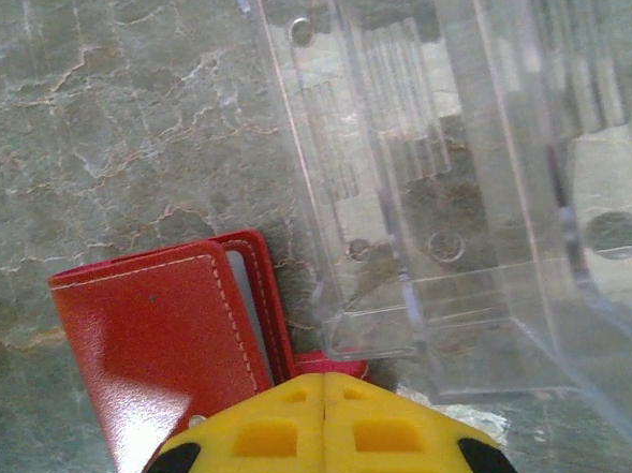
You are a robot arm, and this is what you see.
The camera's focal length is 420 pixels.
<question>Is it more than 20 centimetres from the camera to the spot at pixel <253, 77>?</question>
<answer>Nope.</answer>
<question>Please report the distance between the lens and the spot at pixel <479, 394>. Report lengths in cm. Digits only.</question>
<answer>11.4</answer>
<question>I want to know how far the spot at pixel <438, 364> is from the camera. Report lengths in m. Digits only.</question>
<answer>0.117</answer>
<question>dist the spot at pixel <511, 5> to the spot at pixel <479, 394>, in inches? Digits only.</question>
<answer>3.9</answer>
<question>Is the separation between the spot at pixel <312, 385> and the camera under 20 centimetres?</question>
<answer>Yep.</answer>
